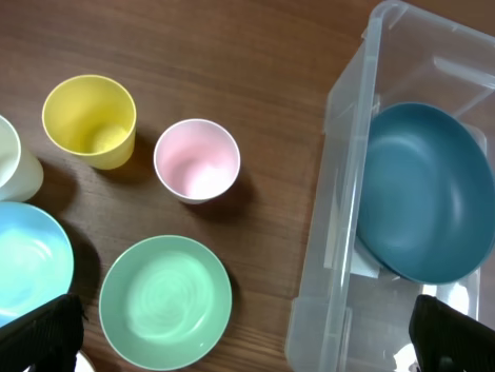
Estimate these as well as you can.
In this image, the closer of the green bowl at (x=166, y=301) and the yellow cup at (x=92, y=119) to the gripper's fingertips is the green bowl.
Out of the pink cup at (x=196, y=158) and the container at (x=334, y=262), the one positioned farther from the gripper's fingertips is the pink cup.
